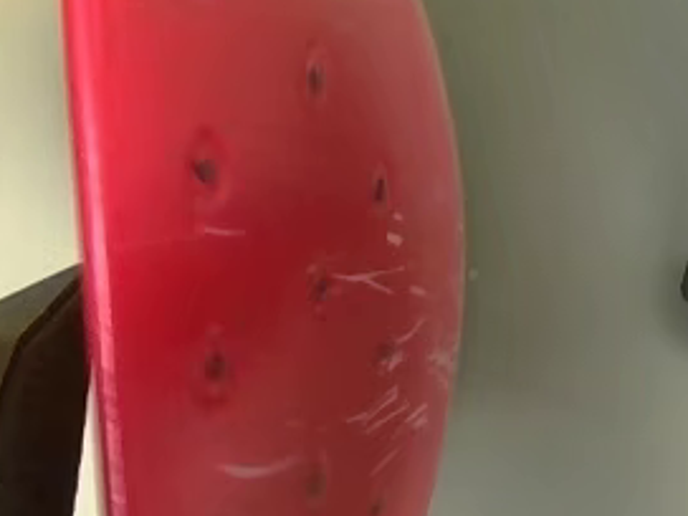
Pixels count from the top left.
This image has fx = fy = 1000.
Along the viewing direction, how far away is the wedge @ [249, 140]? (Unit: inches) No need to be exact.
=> The camera is 4in from the wedge @ [249, 140].
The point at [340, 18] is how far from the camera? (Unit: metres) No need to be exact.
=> Roughly 0.10m from the viewpoint.
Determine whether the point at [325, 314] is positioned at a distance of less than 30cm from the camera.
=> Yes.
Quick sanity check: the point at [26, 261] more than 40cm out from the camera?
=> No.
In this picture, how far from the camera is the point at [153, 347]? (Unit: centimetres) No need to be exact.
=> Looks like 9cm.
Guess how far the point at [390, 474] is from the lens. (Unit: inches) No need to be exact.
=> About 5in.
